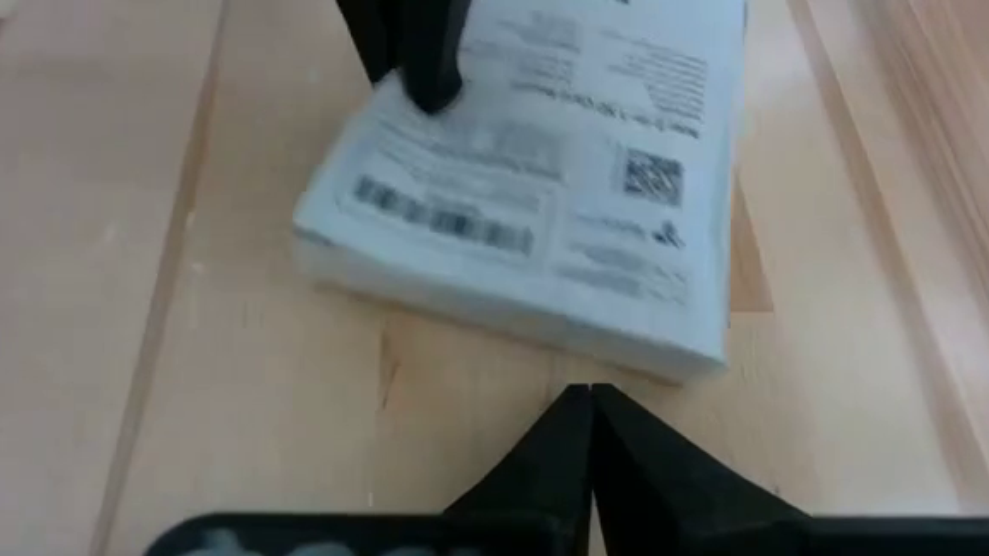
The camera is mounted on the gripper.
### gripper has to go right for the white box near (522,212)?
No

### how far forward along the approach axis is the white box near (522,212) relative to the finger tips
2.6 cm

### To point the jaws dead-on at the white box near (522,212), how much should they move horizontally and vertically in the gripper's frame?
Left: 1.5 cm and up: 3.4 cm

